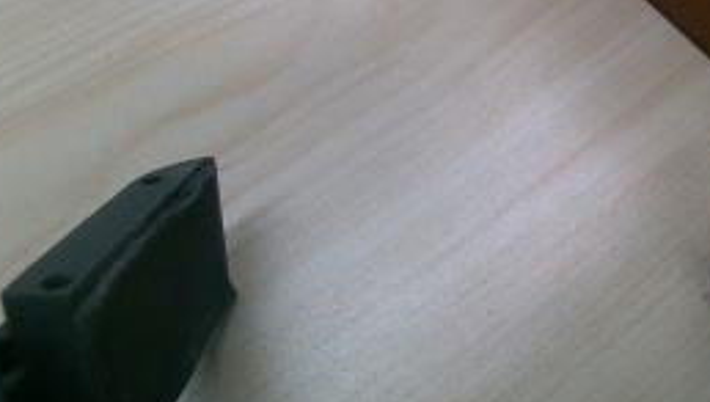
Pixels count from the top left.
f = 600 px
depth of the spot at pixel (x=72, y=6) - 13.7 cm
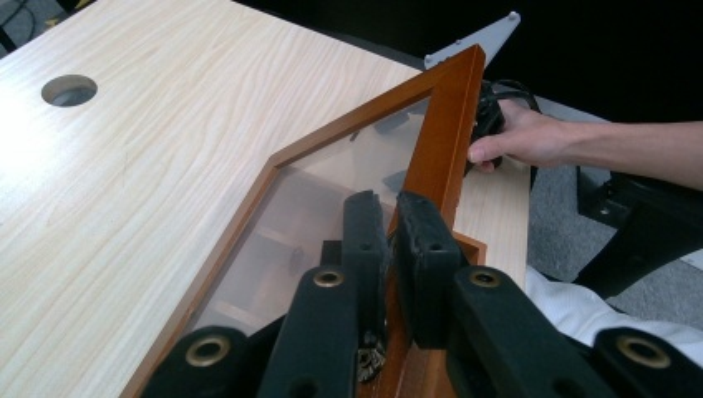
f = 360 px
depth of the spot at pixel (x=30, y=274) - 27.6 cm
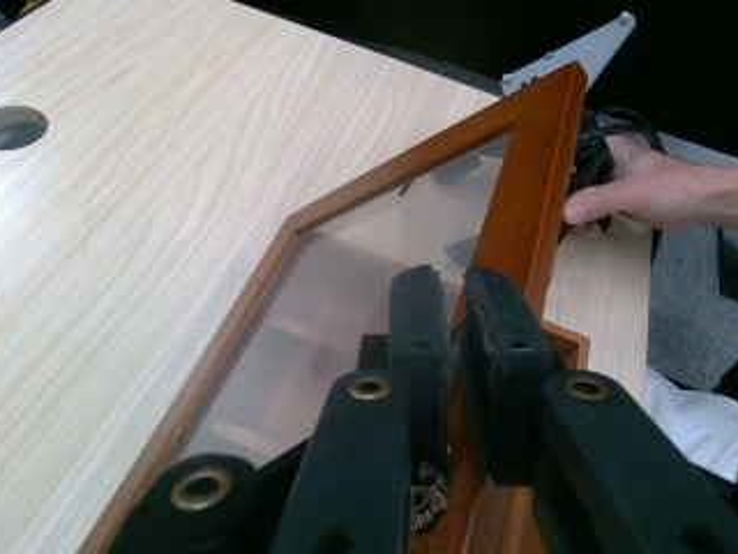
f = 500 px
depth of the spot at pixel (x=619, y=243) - 41.8 cm
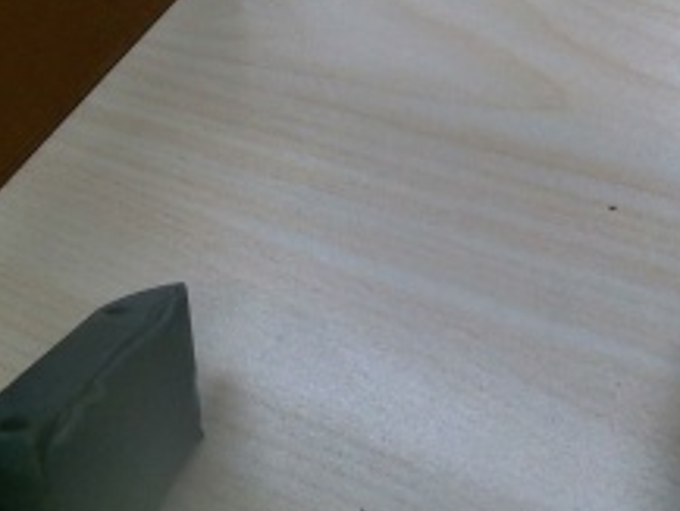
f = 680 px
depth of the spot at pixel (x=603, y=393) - 9.9 cm
